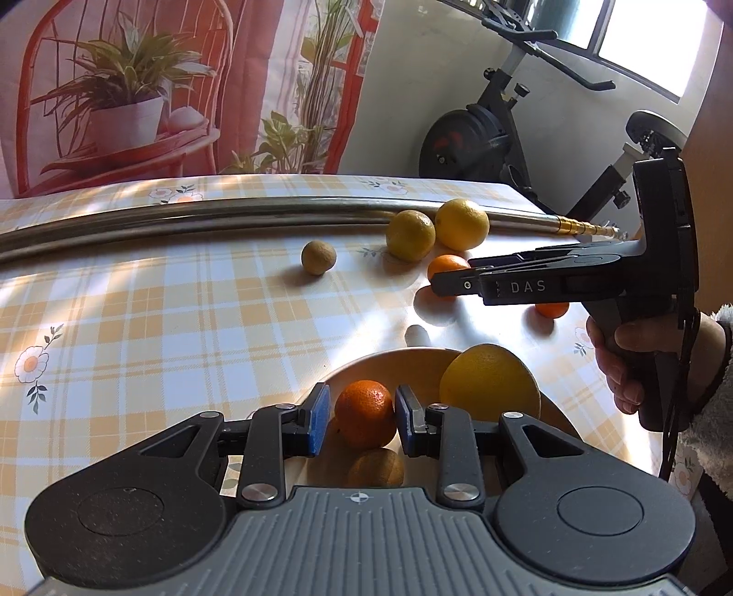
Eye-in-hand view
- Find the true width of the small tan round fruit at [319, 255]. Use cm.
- about 2.8 centimeters
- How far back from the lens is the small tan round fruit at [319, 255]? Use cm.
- about 26.1 centimeters
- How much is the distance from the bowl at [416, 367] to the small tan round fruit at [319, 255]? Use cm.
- about 11.7 centimeters
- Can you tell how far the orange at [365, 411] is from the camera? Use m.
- about 0.135 meters
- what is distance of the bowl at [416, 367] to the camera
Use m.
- about 0.199 meters
